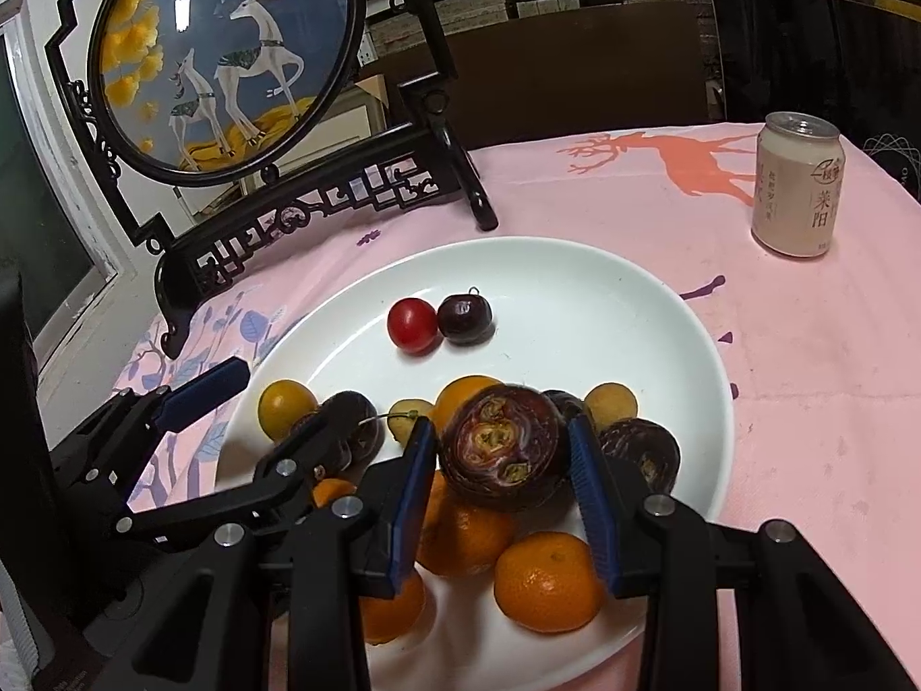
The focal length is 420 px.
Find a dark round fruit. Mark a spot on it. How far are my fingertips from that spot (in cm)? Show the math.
Where the fingertips would meet: pixel (508, 438), depth: about 12.9 cm
Dark round fruit: pixel (505, 441), depth: about 11.4 cm
Ahead = object depth - fingertip depth = 11.4 - 12.9 = -1.5 cm
Right of the fingertips: about -0.1 cm
Down from the fingertips: about -0.3 cm
Distance = sqrt(ahead^2 + right^2 + down^2) = sqrt((-1.5)^2 + (-0.1)^2 + (-0.3)^2) = 1.5 cm
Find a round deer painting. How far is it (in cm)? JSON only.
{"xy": [224, 33], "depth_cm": 24.0}
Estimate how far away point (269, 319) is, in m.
0.332
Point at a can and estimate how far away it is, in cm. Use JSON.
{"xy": [801, 154], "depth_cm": 18.7}
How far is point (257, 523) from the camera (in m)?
0.088
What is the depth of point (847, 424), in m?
0.144
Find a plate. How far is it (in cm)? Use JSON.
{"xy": [584, 319], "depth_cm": 22.8}
